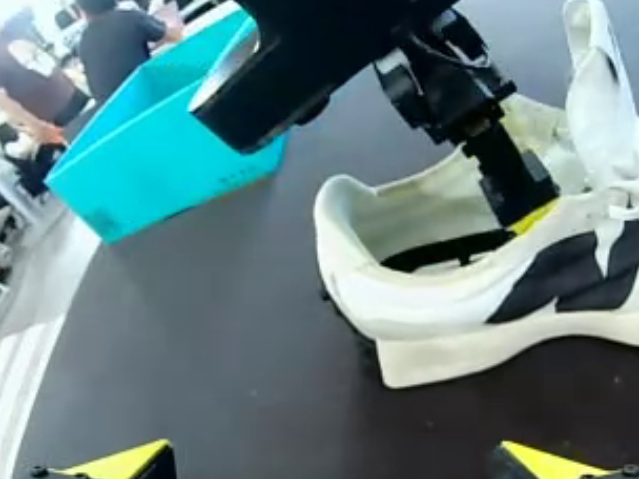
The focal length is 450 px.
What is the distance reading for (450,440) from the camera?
8.68 inches

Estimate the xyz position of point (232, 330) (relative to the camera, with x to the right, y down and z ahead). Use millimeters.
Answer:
(-73, 76, 362)

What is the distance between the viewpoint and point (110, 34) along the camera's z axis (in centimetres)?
169.8

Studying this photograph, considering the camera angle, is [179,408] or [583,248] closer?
[583,248]

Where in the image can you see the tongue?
(593, 82)

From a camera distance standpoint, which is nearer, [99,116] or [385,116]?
[385,116]

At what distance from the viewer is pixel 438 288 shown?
0.20 meters

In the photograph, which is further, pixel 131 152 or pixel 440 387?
pixel 131 152

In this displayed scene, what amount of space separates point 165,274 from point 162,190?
0.12m

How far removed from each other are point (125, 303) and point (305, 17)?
0.44 metres

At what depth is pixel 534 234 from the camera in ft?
0.59

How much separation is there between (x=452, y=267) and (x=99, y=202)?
481 millimetres

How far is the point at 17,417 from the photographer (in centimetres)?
190.2

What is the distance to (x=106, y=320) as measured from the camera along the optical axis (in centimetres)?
47.5

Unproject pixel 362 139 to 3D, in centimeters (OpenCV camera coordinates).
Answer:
(4.6, -10.8, 47.0)

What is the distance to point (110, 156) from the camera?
0.49 metres

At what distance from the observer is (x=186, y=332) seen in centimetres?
38.9

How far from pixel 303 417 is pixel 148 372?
18.0 cm
